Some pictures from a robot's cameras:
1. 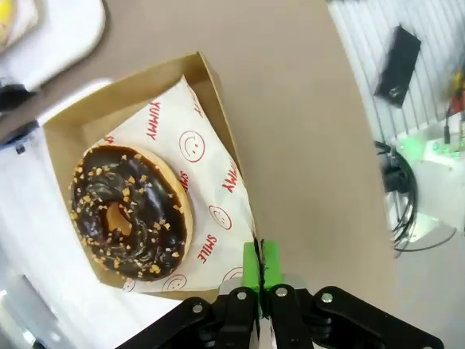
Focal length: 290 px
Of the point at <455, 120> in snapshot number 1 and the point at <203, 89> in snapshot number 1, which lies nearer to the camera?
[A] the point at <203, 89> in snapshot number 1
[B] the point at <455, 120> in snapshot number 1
A
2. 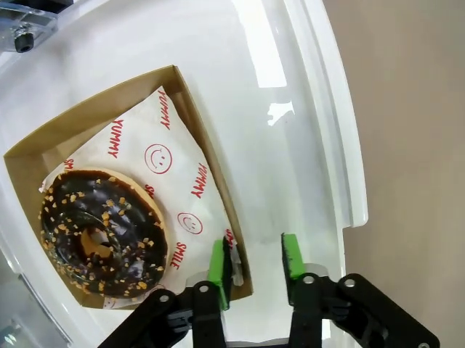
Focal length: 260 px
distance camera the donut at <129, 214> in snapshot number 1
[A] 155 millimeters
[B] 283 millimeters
A
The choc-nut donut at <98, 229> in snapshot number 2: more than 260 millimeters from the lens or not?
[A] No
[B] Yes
A
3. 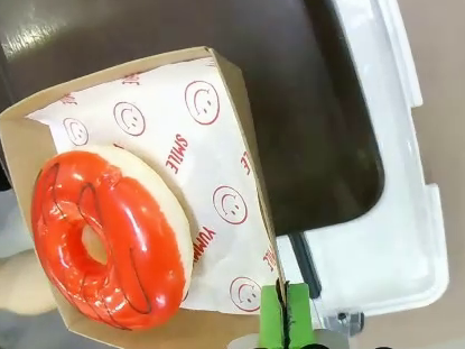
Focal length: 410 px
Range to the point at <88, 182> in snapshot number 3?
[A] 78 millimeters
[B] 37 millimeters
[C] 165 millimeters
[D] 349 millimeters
C
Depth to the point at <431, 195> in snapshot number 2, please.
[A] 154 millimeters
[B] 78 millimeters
A
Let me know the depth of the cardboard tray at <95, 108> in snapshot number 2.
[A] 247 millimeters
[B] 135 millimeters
B
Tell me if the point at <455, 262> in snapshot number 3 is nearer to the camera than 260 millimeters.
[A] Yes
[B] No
B
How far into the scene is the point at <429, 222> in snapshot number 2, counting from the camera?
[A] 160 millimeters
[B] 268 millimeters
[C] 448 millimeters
A
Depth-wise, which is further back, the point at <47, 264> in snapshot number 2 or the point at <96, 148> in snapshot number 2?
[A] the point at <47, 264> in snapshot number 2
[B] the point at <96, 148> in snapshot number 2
A
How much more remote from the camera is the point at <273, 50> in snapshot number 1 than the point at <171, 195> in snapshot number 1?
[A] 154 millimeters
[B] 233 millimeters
A
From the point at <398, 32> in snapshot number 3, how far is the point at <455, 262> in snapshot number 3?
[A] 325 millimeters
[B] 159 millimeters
A
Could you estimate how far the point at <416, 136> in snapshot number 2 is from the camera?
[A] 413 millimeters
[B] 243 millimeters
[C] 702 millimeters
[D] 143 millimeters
D
